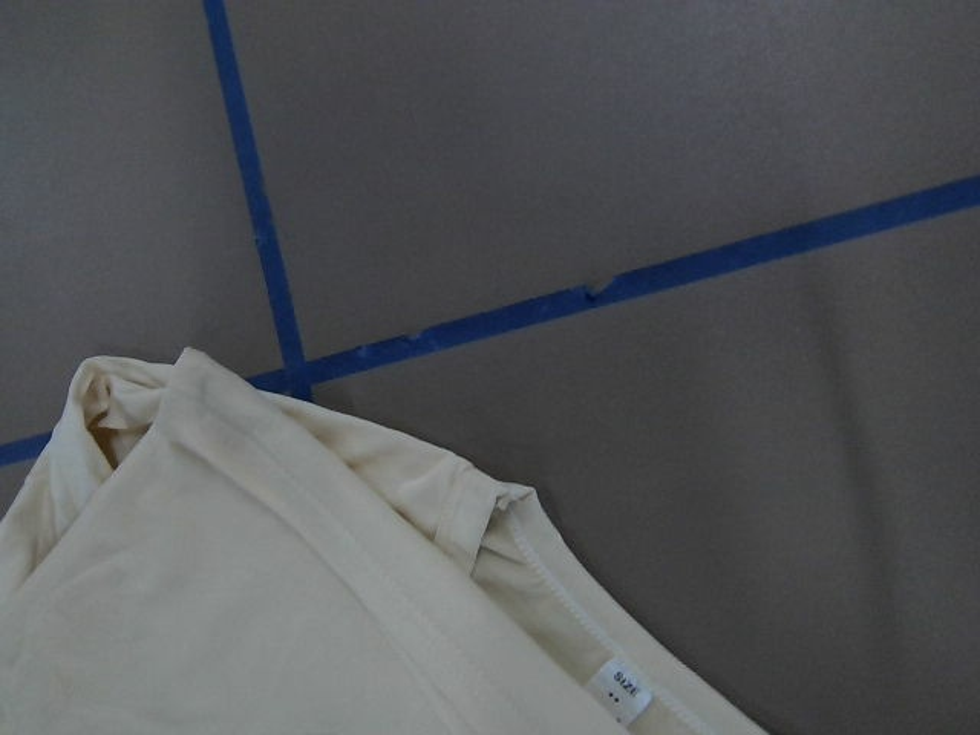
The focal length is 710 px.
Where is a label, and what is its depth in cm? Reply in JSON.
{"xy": [617, 688], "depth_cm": 25.2}
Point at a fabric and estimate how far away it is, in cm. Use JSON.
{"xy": [233, 558], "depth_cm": 28.1}
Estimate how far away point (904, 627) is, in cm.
23.8
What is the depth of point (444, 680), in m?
0.256
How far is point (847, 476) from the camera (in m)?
0.244
